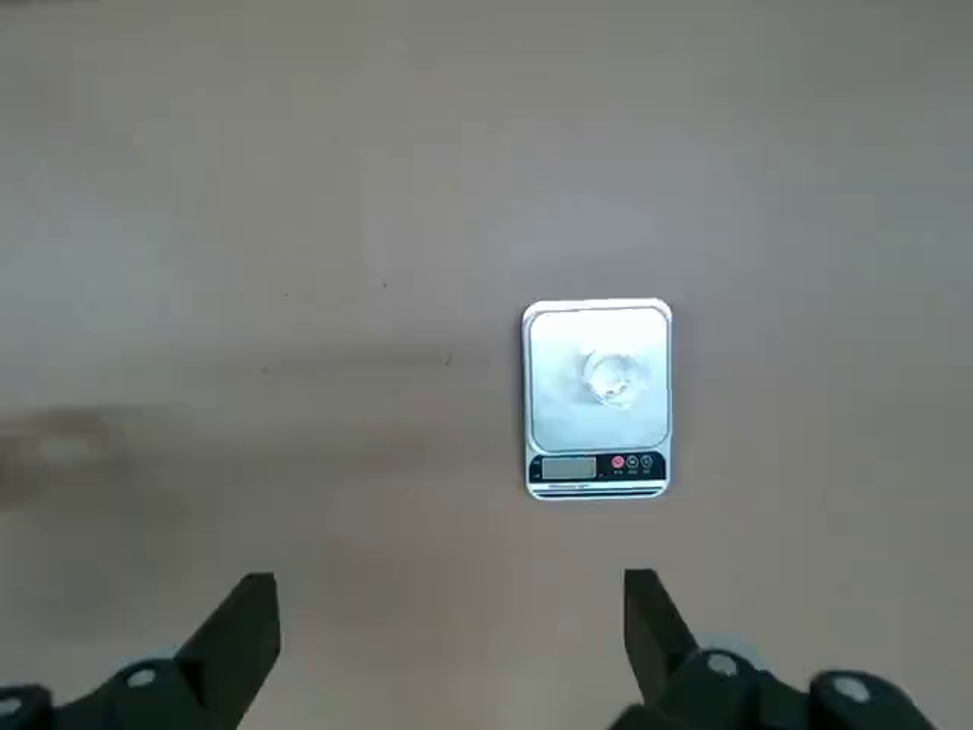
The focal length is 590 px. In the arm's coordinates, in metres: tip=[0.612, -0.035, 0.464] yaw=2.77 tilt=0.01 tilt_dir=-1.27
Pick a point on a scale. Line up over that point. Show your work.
Scale: pixel (595, 399)
Spot straight below the gripper: (485, 374)
Gap right in the image ~ 0.108 m
Gap up in the image ~ -0.022 m
Image right, in the arm's axes = (cos(yaw), sin(yaw)) = (cos(2.77), sin(2.77)) = (-0.932, 0.363)
Image up, in the arm's axes = (-sin(yaw), cos(yaw)) = (-0.363, -0.932)
Move = gap right * image right + gap up * image up = 0.108 * (-0.932, 0.363) + (-0.022) * (-0.363, -0.932) = (-0.093, 0.060) m
Target = tip + move = (0.612, -0.035) + (-0.093, 0.060) = (0.519, 0.025) m
Distance to move = sqrt((-0.093)**2 + 0.060**2) = 0.111 m
Lined up before moving (within 0.02 m)? 0.111 >= 0.02, so no
